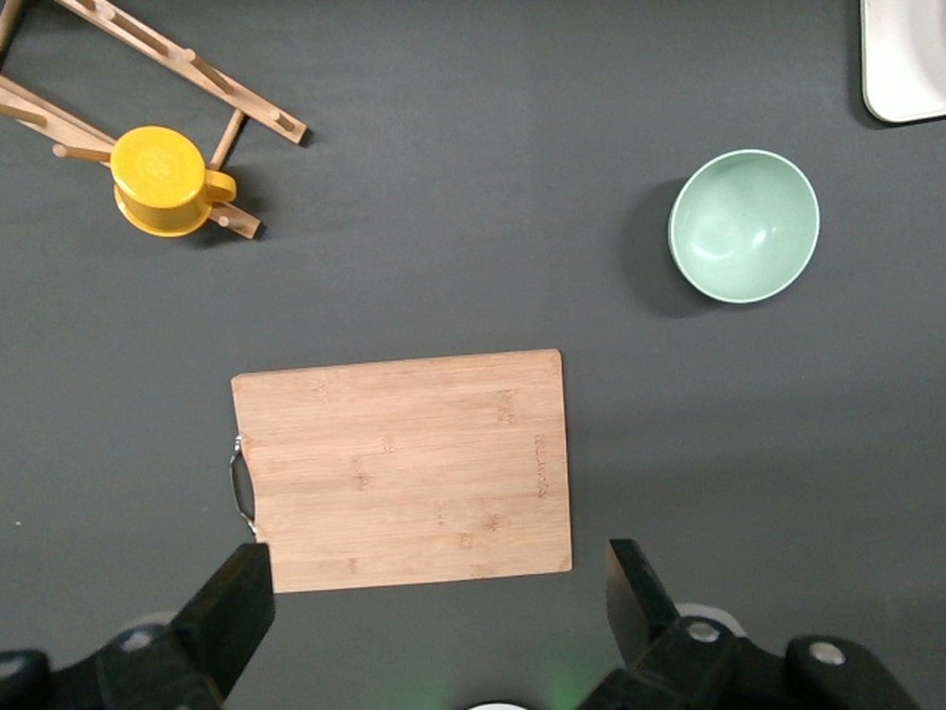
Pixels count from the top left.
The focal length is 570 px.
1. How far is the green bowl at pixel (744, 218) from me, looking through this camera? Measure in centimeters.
55.1 centimeters
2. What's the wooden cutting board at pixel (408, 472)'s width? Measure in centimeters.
32.4 centimeters
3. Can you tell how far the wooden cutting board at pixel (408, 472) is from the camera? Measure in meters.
0.590 meters
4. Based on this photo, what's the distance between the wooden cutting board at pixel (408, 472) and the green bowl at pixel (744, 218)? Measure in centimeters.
41.7 centimeters
